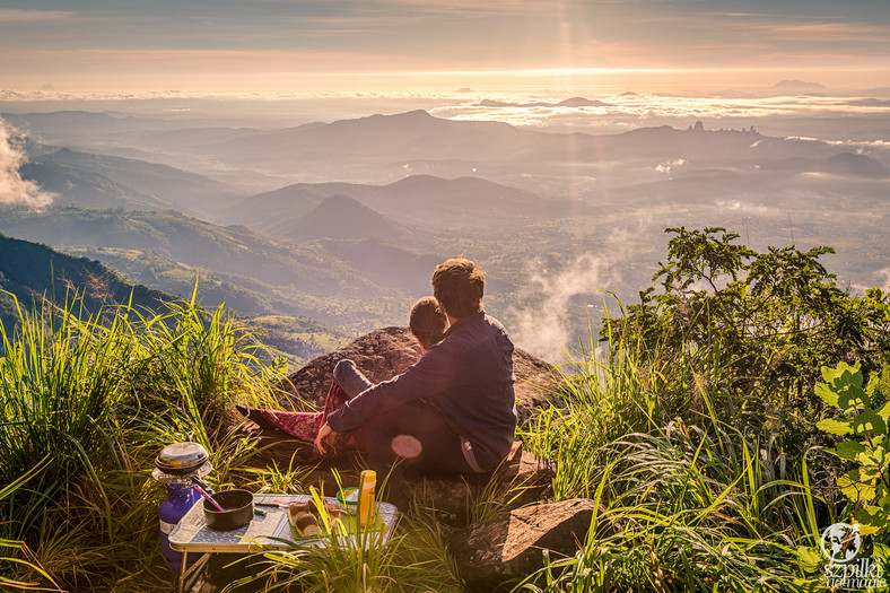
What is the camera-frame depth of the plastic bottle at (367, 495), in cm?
293.4
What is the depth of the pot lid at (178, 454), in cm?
325.6
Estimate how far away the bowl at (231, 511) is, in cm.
311.1
